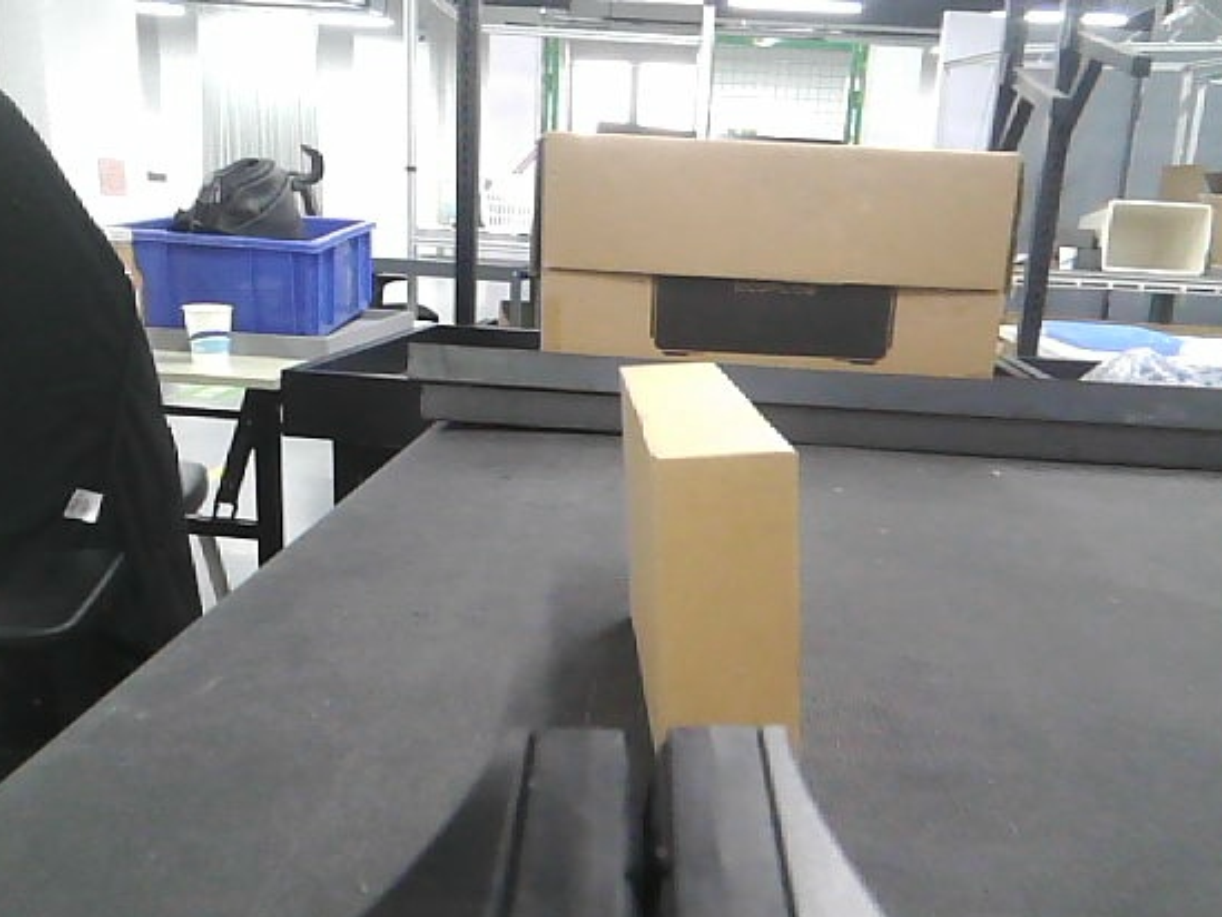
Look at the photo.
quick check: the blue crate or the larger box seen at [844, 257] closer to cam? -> the larger box
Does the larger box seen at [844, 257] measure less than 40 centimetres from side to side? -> yep
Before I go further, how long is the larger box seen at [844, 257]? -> 44 centimetres
